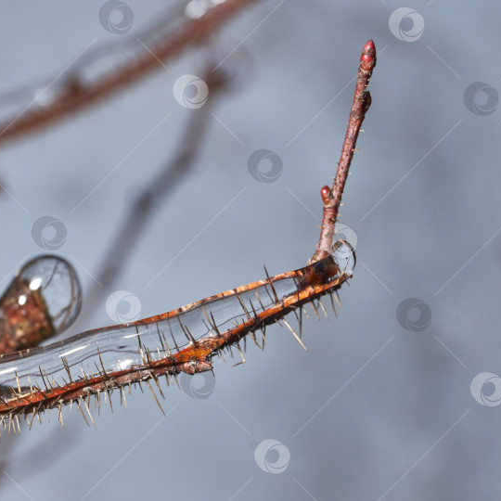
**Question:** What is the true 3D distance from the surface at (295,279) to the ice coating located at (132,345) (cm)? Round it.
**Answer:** ~2 cm

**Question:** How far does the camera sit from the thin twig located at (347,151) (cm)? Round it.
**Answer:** ~11 cm

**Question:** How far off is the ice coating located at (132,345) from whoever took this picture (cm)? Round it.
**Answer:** ~11 cm

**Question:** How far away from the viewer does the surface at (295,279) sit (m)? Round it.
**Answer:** ~0.11 m

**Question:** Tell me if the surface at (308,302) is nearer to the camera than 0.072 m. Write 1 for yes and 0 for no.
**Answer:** 0

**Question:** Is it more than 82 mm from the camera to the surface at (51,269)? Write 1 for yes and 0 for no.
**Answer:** 1

